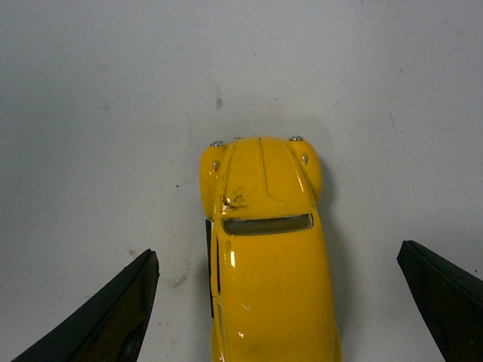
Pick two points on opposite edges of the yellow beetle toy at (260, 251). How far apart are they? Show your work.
Physical size ~ 4.0 cm
Edge pixels: (208, 255), (325, 247)
Size in pixels = sqrt((325 - 208)**2 + (255 - 247)**2) = 117 px
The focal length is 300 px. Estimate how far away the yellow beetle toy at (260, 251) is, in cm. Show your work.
Depth = focal length * physical size / size in pixels = 300 * 4.0 / 117 = 10.3 cm
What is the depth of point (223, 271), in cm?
9.5
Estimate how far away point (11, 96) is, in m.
0.152
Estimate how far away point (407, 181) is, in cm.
14.4
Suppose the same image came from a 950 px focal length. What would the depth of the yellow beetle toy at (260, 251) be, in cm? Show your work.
Depth = focal length * physical size / size in pixels = 950 * 4.0 / 117 = 32.5 cm
